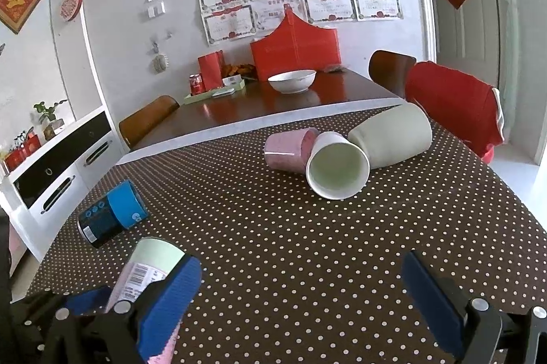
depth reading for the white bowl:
779 mm
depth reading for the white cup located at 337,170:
317 mm
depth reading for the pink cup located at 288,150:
341 mm
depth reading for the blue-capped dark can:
291 mm
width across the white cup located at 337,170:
76 mm
